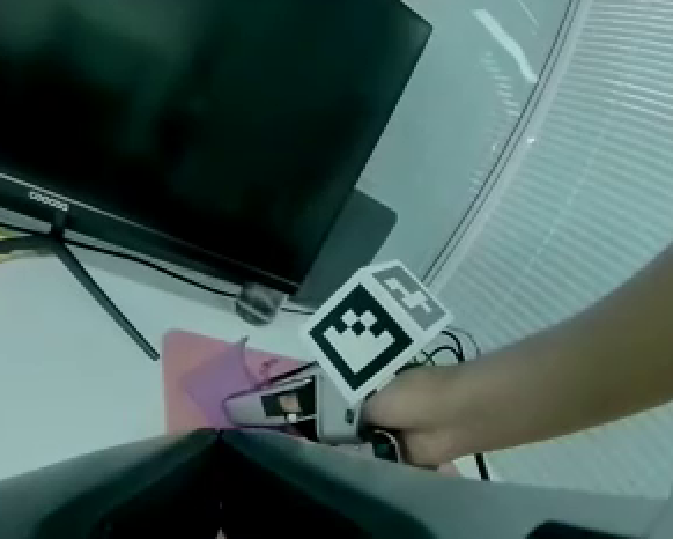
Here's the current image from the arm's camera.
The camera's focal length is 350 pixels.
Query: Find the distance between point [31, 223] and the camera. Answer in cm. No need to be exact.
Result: About 35 centimetres from the camera.
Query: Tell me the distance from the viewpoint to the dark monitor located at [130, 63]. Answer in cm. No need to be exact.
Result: About 26 centimetres.
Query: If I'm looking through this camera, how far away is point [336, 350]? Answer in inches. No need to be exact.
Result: The camera is 9 inches from point [336, 350].
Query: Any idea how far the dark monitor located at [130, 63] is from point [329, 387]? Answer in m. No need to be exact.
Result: Estimated: 0.33 metres.
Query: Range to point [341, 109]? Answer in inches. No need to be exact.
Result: Point [341, 109] sits about 15 inches away.
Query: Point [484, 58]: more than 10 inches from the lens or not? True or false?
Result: true
